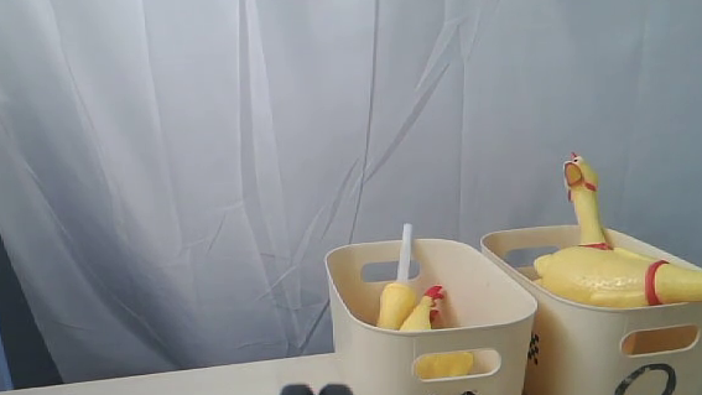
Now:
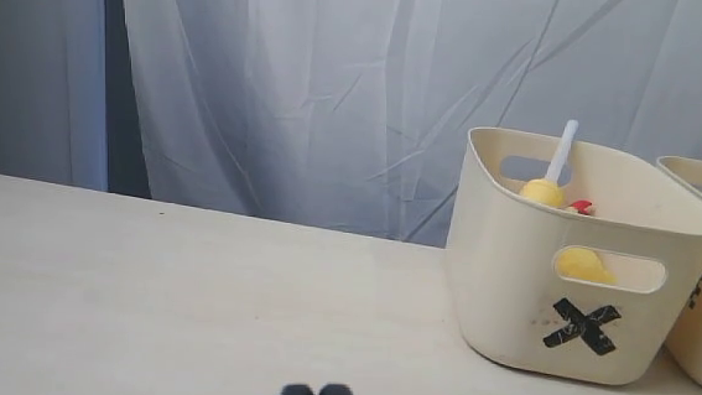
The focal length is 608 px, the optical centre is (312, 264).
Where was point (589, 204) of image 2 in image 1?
[440, 288]
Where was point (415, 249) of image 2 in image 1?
[311, 361]
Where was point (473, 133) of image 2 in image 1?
[328, 258]
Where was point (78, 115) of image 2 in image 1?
out of view
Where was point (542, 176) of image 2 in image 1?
[395, 278]
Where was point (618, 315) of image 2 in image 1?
out of view
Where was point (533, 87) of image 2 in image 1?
[371, 194]
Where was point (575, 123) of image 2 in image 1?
[409, 225]
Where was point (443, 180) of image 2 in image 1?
[321, 285]
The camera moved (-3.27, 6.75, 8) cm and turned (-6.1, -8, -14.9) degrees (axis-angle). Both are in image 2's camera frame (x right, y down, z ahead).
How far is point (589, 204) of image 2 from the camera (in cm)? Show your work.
In image 1: (440, 288)
Lens distortion: small
Corrected for the turn = (440, 288) rotated by (6.1, 8, 14.9) degrees = (528, 268)
Disparity in y = 268 - 204 = 64 px
Pixels from centre = 268 - 264 = 4 px
Depth = (focal length * move down - pixels from centre * move ahead) / disparity = (608 * 6.75 - 4 * 8) / 64 = (4104 - 32) / 64 = 4072 / 64 = 63.6 cm
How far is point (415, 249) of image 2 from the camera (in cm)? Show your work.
In image 1: (311, 361)
Lens distortion: small
Corrected for the turn = (311, 361) rotated by (6.1, 8, 14.9) degrees = (379, 304)
Disparity in y = 304 - 249 = 55 px
Pixels from centre = 304 - 264 = 40 px
Depth = (focal length * move down - pixels from centre * move ahead) / disparity = (608 * 6.75 - 40 * 8) / 55 = (4104 - 320) / 55 = 3784 / 55 = 68.8 cm
